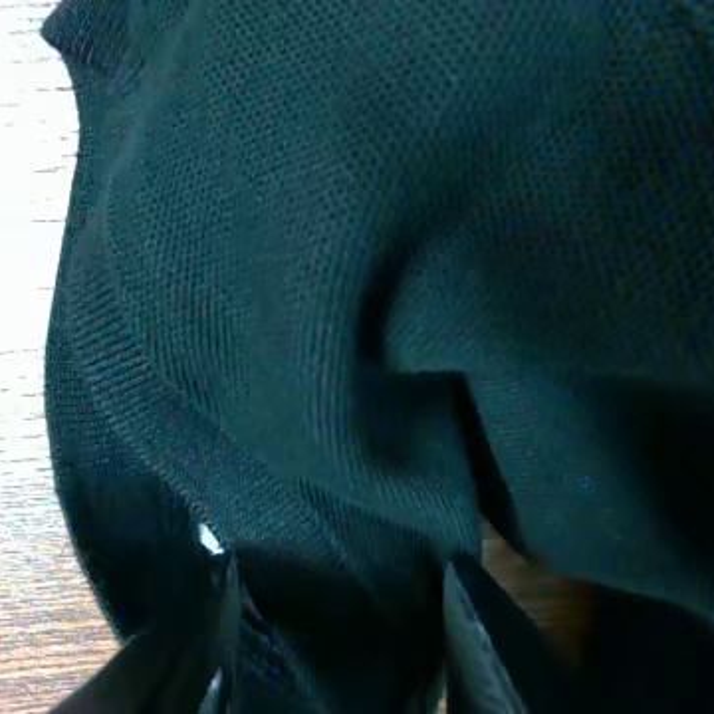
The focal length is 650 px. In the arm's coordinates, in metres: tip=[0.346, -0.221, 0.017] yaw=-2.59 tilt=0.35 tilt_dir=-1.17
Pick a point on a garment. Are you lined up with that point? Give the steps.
Garment: pixel (520, 260)
Spot straight below the gripper: (341, 583)
Offset right in the picture ≈ 0.019 m
Offset up in the picture ≈ 0.047 m
Picture right, in the arm's axes = (cos(yaw), sin(yaw)) = (cos(-2.59), sin(-2.59)) = (-0.852, -0.524)
Picture up, in the arm's axes = (-sin(yaw), cos(yaw)) = (0.524, -0.852)
Move = offset right × picture right + offset up × picture up = 0.019 × (-0.852, -0.524) + 0.047 × (0.524, -0.852) = (0.008, -0.050) m
Target = tip + move = (0.346, -0.221) + (0.008, -0.050) = (0.354, -0.271) m
Distance to move = √(0.008² + (-0.050)²) = 0.051 m
Lined up (within 0.02 m)? 0.051 ≥ 0.02, so no
